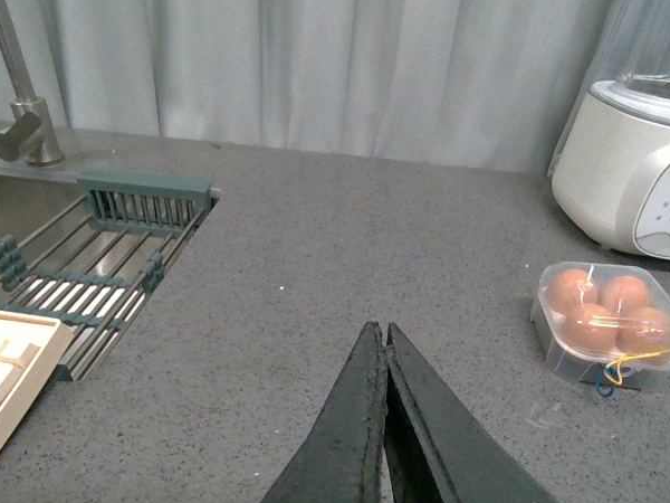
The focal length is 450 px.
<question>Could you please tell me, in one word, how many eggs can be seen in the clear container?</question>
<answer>Four</answer>
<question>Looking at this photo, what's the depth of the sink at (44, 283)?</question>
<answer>532 mm</answer>
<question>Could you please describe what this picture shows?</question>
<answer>A gripper reaches over a speckled grey countertop with a sink and rack on the left, and a clear container of brown eggs and a white appliance on the right.</answer>
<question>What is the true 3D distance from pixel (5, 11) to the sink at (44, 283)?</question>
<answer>353 mm</answer>
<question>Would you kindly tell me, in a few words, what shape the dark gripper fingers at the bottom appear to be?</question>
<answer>Long, pointed triangles</answer>
